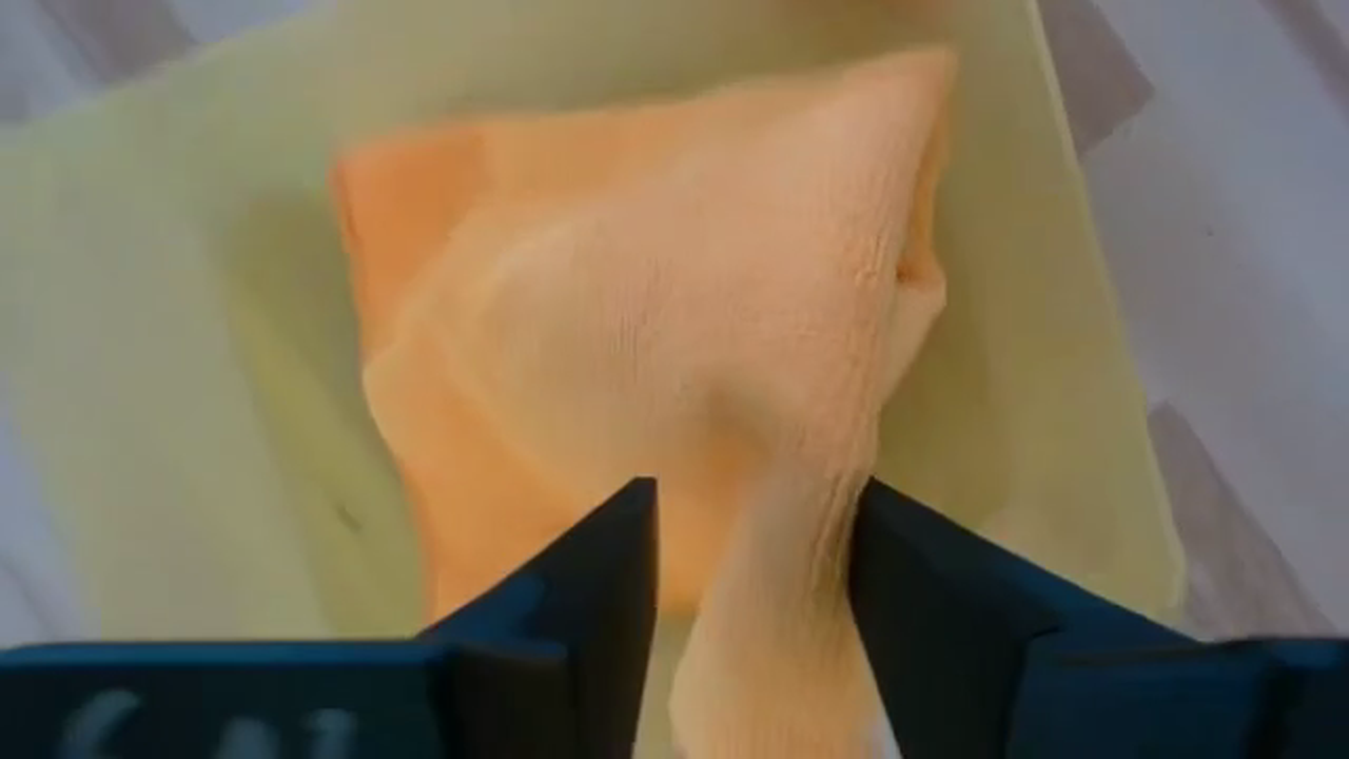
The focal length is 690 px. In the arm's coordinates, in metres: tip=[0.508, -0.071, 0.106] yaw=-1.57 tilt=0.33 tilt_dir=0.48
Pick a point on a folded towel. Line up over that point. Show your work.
Folded towel: at (656, 361)
Going straight down, the gripper lands at: (768, 429)
Offset right in the picture ≈ -0.020 m
Offset up in the picture ≈ 0.022 m
Picture right, in the arm's axes = (cos(yaw), sin(yaw)) = (cos(-1.57), sin(-1.57)) = (0.001, -1.000)
Picture up, in the arm's axes = (-sin(yaw), cos(yaw)) = (1.000, 0.001)
Move = offset right × picture right + offset up × picture up = -0.020 × (0.001, -1.000) + 0.022 × (1.000, 0.001) = (0.022, 0.020) m
Goal = tip + move = (0.508, -0.071) + (0.022, 0.020) = (0.530, -0.051) m
Length of the move = √(0.022² + 0.020²) = 0.030 m
Lined up to begin with (within 0.02 m)? 0.030 ≥ 0.02, so no
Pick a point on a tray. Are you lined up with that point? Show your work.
Tray: at (171, 317)
Going straight down, the gripper lands at: (768, 429)
Offset right in the picture ≈ -0.203 m
Offset up in the picture ≈ 0.037 m
Picture right, in the arm's axes = (cos(yaw), sin(yaw)) = (cos(-1.57), sin(-1.57)) = (0.001, -1.000)
Picture up, in the arm's axes = (-sin(yaw), cos(yaw)) = (1.000, 0.001)
Move = offset right × picture right + offset up × picture up = -0.203 × (0.001, -1.000) + 0.037 × (1.000, 0.001) = (0.037, 0.203) m
Goal = tip + move = (0.508, -0.071) + (0.037, 0.203) = (0.545, 0.132) m
Length of the move = √(0.037² + 0.203²) = 0.206 m
Lined up (within 0.02 m)? 0.206 ≥ 0.02, so no
